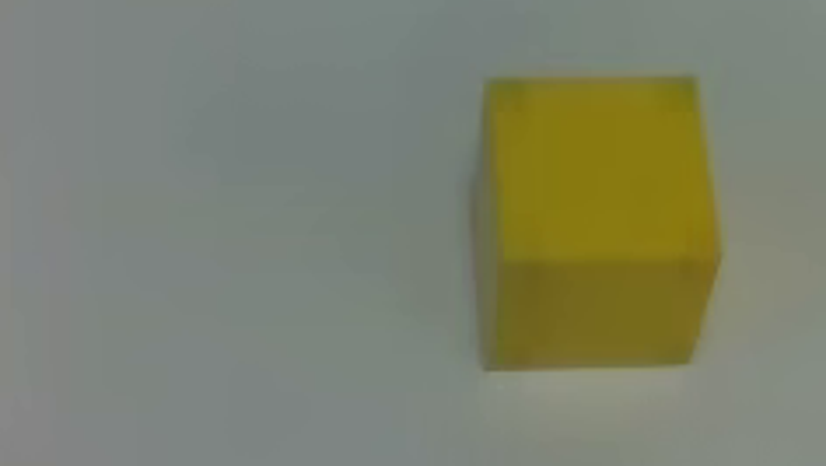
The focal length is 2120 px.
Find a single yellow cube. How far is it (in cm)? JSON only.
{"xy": [593, 222], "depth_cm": 36.5}
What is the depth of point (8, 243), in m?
0.401
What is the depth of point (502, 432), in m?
0.388
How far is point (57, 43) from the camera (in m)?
0.429
